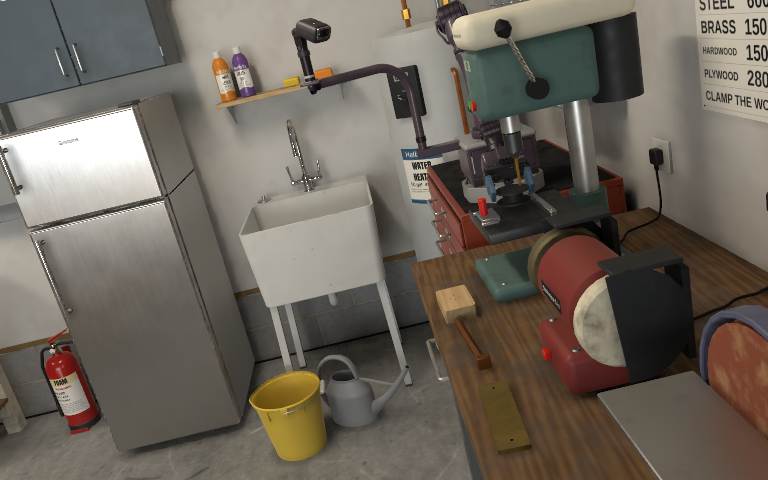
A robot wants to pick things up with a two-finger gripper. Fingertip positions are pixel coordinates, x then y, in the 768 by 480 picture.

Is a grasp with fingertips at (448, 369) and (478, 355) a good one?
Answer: No

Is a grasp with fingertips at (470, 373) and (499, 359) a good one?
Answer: Yes

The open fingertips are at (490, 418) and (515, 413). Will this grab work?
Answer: No

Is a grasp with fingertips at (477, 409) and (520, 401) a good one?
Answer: Yes

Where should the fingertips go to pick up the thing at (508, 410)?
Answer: [[481, 420], [524, 411]]

